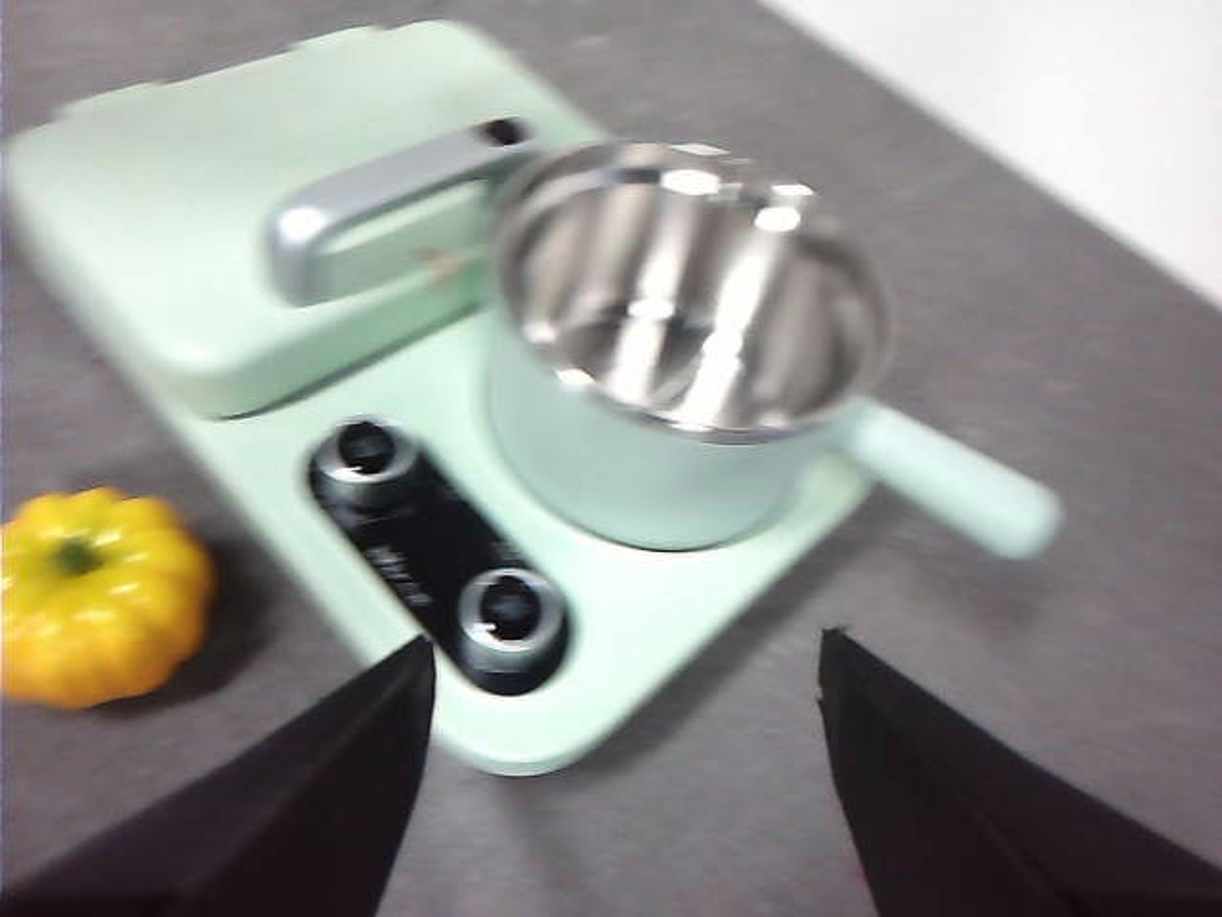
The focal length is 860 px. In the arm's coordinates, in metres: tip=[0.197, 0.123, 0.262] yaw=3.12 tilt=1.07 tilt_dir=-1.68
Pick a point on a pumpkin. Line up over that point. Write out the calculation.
Pumpkin: pixel (96, 593)
Spot straight below the gripper: below the image
Gap right in the image ≈ -0.158 m
Gap up in the image ≈ 0.098 m
Image right, in the arm's axes = (cos(yaw), sin(yaw)) = (cos(3.12), sin(3.12)) = (-1.000, 0.022)
Image up, in the arm's axes = (-sin(yaw), cos(yaw)) = (-0.022, -1.000)
Move = gap right × image right + gap up × image up = -0.158 × (-1.000, 0.022) + 0.098 × (-0.022, -1.000) = (0.156, -0.101) m
Target = tip + move = (0.197, 0.123) + (0.156, -0.101) = (0.353, 0.022) m
Distance to move = √(0.156² + (-0.101)²) = 0.186 m
Lined up before moving (within 0.02 m)? 0.186 ≥ 0.02, so no
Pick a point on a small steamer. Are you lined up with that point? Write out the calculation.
Small steamer: pixel (678, 362)
Spot straight below the gripper: below the image
Gap right in the image ≈ 0.048 m
Gap up in the image ≈ 0.223 m
Image right, in the arm's axes = (cos(yaw), sin(yaw)) = (cos(3.12), sin(3.12)) = (-1.000, 0.022)
Image up, in the arm's axes = (-sin(yaw), cos(yaw)) = (-0.022, -1.000)
Move = gap right × image right + gap up × image up = 0.048 × (-1.000, 0.022) + 0.223 × (-0.022, -1.000) = (-0.053, -0.222) m
Target = tip + move = (0.197, 0.123) + (-0.053, -0.222) = (0.144, -0.099) m
Distance to move = √((-0.053)² + (-0.222)²) = 0.228 m
Lined up (within 0.02 m)? 0.228 ≥ 0.02, so no
